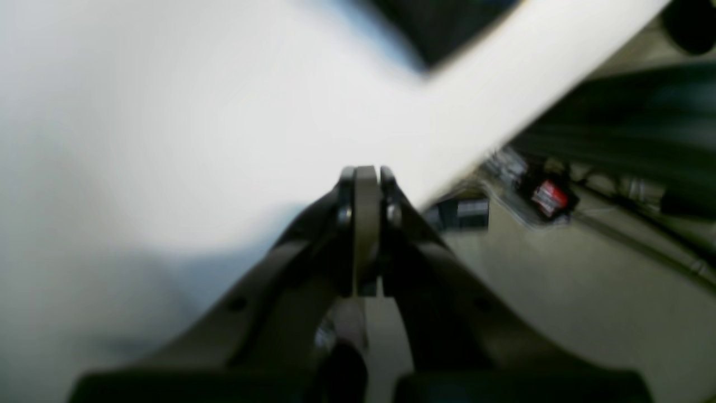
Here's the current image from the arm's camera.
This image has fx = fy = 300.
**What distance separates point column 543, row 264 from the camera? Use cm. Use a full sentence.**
In this image, the depth of point column 543, row 264 is roughly 91.0 centimeters.

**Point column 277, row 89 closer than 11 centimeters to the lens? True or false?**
false

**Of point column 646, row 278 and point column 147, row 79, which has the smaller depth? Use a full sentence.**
Between point column 646, row 278 and point column 147, row 79, the lens is nearest to point column 147, row 79.

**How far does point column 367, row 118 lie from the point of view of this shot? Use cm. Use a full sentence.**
Along the camera's viewing axis, point column 367, row 118 is 15.3 centimeters out.

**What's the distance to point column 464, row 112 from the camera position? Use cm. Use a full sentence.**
In camera coordinates, point column 464, row 112 has a depth of 15.0 centimeters.

